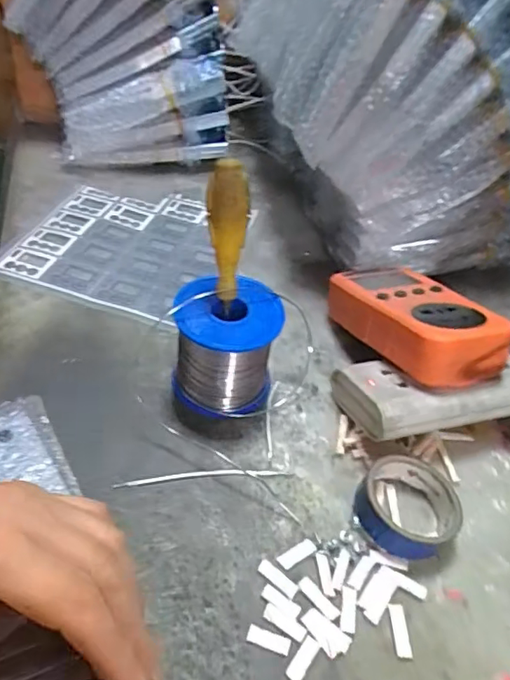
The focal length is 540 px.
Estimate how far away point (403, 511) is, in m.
0.28
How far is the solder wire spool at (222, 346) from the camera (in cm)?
33.4
